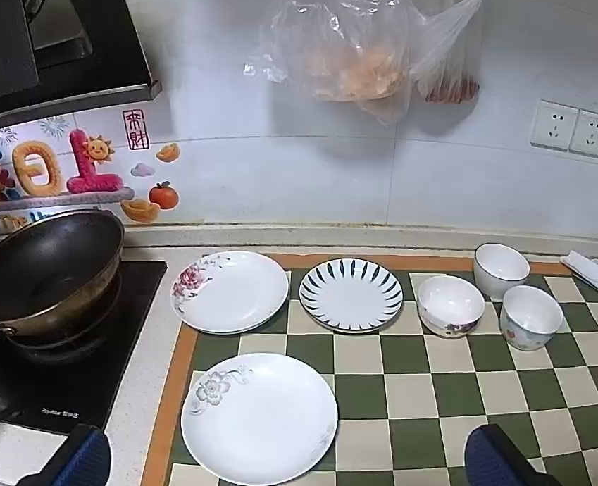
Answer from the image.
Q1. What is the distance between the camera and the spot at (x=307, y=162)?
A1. 0.777 meters

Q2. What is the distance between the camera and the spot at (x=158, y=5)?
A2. 0.593 meters

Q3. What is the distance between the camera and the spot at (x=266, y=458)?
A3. 0.497 meters

